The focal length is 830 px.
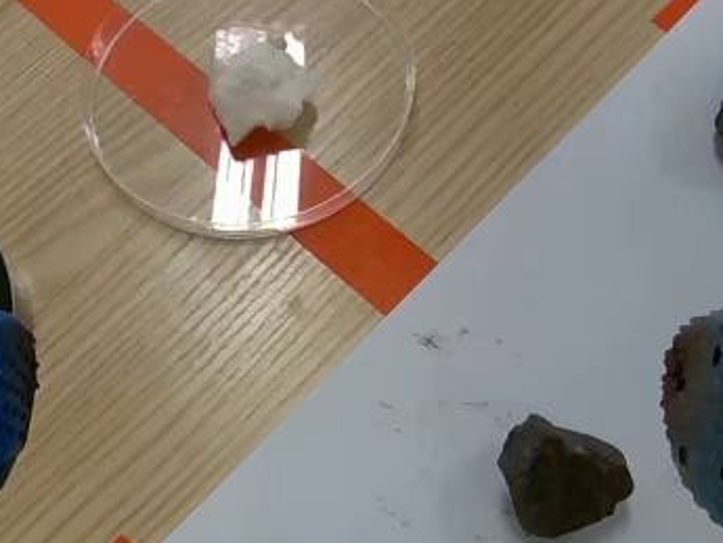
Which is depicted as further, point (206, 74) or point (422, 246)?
point (206, 74)

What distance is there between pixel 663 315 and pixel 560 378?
0.03 meters

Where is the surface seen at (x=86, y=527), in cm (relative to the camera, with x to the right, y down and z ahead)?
(-6.4, 5.9, 18.2)

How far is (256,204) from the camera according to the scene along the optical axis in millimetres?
218

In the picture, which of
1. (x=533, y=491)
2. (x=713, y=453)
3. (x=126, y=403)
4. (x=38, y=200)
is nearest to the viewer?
(x=713, y=453)

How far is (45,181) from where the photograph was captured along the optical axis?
22.2cm

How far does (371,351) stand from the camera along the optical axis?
0.659ft

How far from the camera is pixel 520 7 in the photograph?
246 mm

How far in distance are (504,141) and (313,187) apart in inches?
2.05

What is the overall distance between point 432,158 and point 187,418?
0.09 meters

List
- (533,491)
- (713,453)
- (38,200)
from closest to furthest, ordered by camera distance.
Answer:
(713,453), (533,491), (38,200)

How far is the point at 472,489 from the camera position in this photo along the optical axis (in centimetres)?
18.7

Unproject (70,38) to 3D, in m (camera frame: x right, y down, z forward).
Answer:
(-0.086, -0.069, 0.242)

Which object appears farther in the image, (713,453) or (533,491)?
(533,491)

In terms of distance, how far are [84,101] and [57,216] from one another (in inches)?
1.46

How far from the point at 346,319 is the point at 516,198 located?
0.180 ft

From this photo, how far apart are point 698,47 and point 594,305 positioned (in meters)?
0.08

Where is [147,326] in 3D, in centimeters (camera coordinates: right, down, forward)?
(-5.4, 1.4, 20.4)

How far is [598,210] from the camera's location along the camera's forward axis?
218 millimetres

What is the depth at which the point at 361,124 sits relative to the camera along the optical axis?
0.751 feet

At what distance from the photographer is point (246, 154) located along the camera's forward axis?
224 mm

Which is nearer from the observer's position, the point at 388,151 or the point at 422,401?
the point at 422,401

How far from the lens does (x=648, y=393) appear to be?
0.648ft
